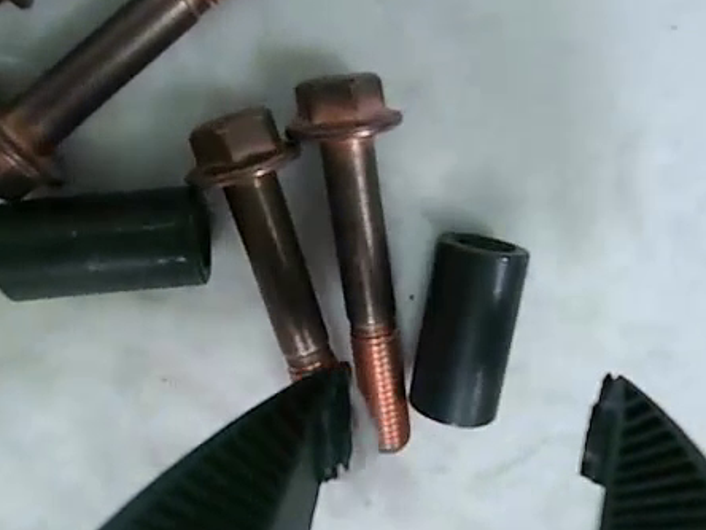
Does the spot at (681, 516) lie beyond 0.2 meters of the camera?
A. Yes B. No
B
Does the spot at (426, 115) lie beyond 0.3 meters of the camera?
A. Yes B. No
B
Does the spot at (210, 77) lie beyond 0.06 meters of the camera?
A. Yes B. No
A
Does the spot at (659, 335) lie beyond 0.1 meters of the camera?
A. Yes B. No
A
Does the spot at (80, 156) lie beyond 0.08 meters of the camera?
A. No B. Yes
B
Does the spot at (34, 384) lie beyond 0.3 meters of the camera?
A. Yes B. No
B
